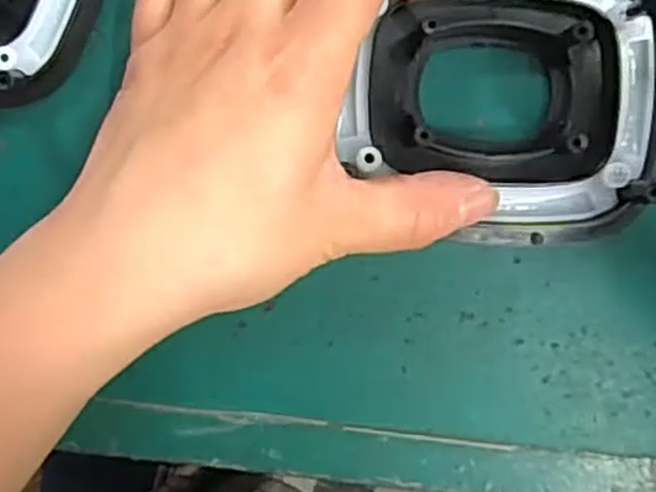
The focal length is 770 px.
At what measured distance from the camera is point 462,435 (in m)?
0.271

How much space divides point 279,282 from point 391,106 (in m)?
0.071

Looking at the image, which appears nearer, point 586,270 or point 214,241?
point 214,241

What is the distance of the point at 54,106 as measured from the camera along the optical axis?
0.252 m

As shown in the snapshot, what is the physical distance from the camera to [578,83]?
10.09 inches

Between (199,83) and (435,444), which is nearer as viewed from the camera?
(199,83)

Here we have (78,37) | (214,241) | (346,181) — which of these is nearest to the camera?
(214,241)

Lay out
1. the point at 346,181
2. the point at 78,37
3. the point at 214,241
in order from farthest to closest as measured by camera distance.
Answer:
the point at 78,37 → the point at 346,181 → the point at 214,241

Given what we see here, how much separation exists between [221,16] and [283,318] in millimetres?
104

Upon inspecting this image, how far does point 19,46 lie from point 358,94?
0.115 m

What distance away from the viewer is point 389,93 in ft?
0.824

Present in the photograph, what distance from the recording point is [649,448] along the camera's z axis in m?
0.272

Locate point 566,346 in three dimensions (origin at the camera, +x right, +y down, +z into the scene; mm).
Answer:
(74, 31, 267)

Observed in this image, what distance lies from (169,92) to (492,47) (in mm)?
109

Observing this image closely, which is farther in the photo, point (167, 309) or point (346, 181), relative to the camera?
point (346, 181)

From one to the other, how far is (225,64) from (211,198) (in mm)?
39

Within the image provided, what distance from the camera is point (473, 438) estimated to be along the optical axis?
27.1cm

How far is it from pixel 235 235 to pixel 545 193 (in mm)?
106

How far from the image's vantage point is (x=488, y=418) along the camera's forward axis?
0.270 metres

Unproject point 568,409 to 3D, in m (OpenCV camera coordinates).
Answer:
(0.074, 0.051, 0.269)

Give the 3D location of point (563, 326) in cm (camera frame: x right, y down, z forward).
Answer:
(7.3, 2.5, 26.7)

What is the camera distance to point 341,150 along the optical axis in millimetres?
245

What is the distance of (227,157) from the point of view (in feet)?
0.651
